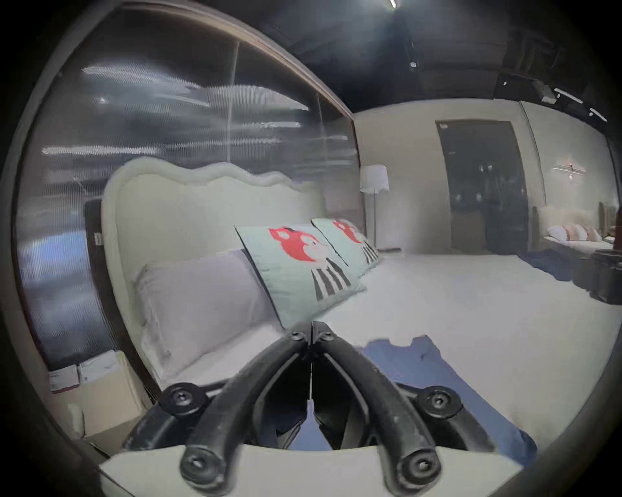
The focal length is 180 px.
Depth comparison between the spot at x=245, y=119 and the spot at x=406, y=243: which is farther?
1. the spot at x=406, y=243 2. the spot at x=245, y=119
1. the spot at x=406, y=243

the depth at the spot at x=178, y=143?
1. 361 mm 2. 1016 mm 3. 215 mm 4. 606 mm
4. 606 mm

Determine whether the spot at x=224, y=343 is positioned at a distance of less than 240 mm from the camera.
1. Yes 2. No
2. No

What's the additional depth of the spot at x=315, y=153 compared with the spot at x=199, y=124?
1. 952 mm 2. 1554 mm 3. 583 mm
1. 952 mm

